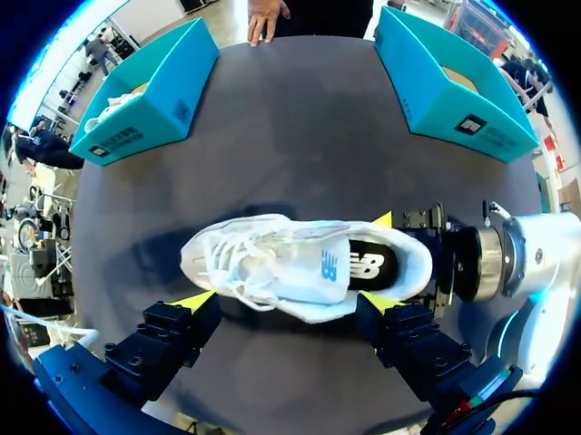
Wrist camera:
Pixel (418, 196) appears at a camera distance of 24.7 cm.
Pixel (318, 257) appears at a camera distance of 16.2 cm.
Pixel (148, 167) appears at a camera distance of 31.0 cm.
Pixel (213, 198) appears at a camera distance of 28.1 cm.
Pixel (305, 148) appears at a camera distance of 27.6 cm.
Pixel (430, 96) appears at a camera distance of 17.3 cm.
